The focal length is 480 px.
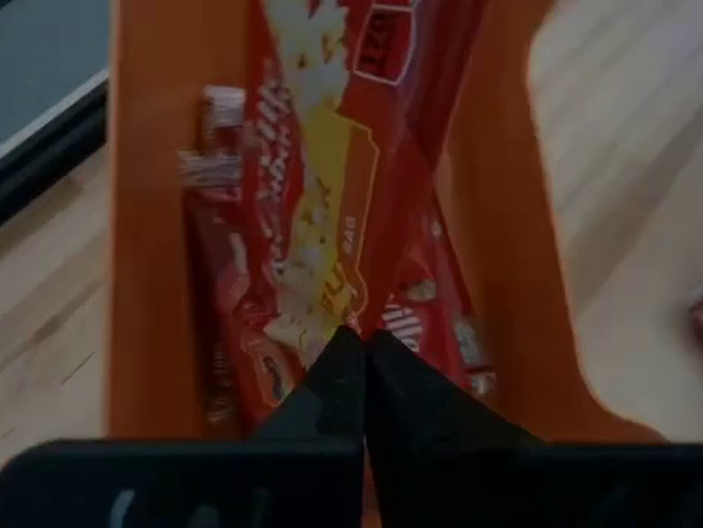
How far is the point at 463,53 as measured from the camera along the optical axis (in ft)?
0.268

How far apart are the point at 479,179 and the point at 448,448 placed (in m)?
0.234

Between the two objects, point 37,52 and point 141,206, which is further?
point 37,52

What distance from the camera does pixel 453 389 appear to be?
73 mm

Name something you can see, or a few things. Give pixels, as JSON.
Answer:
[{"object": "popcorn bags", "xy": [334, 175]}]

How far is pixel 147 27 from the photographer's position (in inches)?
7.58

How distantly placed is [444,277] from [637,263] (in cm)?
14.9

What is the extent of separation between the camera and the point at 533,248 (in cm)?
23.5

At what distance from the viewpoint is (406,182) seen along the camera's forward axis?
9.4cm

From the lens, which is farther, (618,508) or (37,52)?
(37,52)

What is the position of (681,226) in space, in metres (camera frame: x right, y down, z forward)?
(0.217, -0.024, 0.324)

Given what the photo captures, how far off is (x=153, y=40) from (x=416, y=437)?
204 millimetres

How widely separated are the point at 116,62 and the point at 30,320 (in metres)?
0.160

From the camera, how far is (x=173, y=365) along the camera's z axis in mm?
199

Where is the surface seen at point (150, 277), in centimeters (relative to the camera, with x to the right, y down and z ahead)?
(-8.0, 0.6, 18.2)

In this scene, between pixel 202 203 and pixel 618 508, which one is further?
pixel 202 203

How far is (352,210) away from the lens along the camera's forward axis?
0.105 meters

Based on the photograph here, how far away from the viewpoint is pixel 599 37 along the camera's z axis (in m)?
0.354
